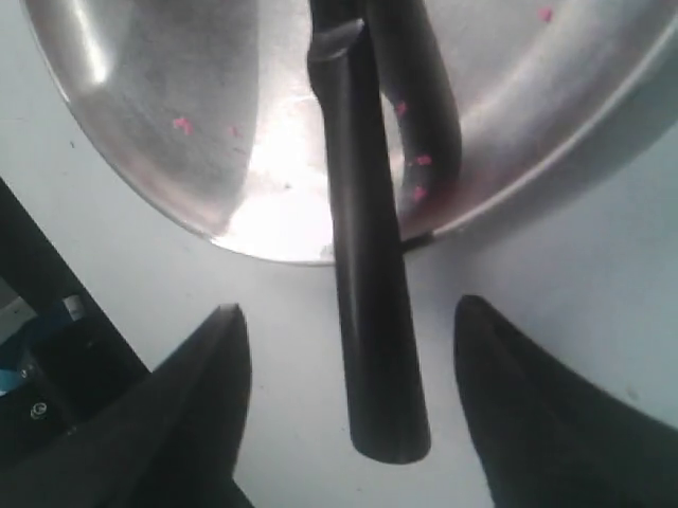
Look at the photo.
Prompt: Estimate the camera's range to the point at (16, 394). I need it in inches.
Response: 13.0

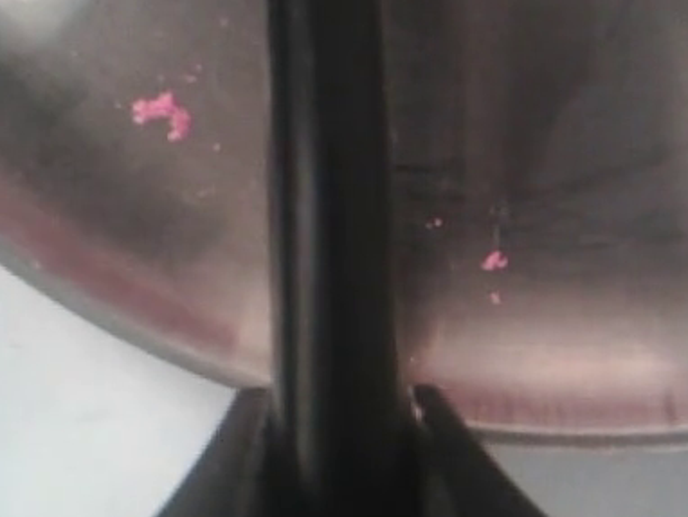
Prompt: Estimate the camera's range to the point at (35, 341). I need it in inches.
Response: 5.8

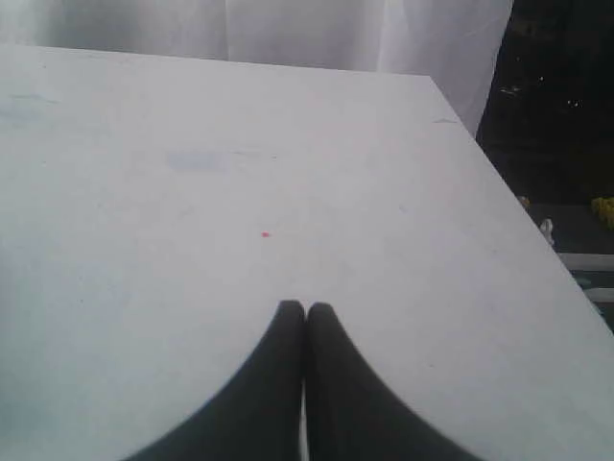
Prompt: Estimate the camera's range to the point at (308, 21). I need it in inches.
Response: 26.9

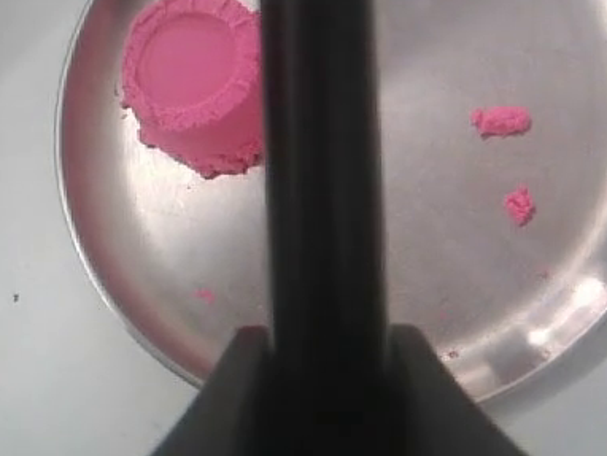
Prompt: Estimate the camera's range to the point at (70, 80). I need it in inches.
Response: 14.0

